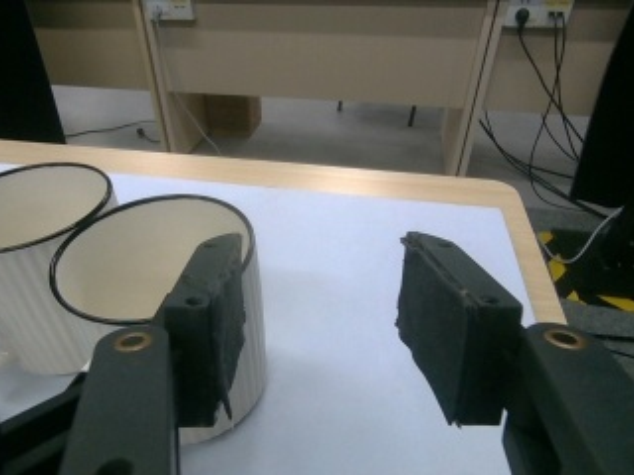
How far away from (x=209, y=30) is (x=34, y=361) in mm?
1559

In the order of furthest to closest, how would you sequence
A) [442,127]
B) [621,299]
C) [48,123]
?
[442,127], [48,123], [621,299]

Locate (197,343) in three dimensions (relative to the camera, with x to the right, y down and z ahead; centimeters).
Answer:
(-2.1, 1.8, 7.3)

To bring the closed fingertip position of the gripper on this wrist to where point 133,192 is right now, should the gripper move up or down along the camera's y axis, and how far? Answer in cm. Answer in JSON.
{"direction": "up", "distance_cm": 5.0}

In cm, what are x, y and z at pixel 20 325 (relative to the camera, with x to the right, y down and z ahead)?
(-14.7, 4.4, 20.2)

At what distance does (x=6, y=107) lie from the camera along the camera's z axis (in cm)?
130.9

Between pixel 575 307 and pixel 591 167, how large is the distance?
1.350 ft

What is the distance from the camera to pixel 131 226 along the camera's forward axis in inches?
8.28

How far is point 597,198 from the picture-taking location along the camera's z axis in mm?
1347

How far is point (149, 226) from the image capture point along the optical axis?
21.5cm

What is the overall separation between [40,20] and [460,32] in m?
1.578

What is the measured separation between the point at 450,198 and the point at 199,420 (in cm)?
40.2

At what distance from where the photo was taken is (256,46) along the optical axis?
153.9 cm

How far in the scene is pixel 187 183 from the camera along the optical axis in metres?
0.422

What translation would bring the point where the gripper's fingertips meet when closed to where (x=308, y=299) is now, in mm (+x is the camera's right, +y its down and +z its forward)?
(-7, 36, 181)

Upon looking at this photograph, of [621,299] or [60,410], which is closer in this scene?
[60,410]

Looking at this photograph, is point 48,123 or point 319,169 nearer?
point 319,169

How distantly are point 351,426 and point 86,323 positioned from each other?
0.140 m

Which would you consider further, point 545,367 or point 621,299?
point 621,299

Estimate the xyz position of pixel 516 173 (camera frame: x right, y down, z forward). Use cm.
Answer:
(82.5, -26.8, 185.7)

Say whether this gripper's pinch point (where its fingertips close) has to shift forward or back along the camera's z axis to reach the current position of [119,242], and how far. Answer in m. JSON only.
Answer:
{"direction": "forward", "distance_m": 0.095}

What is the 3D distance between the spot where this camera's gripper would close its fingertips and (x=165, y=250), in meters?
0.136

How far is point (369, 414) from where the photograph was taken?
226 millimetres

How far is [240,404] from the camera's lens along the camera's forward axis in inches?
8.11

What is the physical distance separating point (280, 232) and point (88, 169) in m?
0.158

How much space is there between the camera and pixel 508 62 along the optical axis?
1441mm

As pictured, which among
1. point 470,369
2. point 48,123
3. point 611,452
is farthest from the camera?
point 48,123
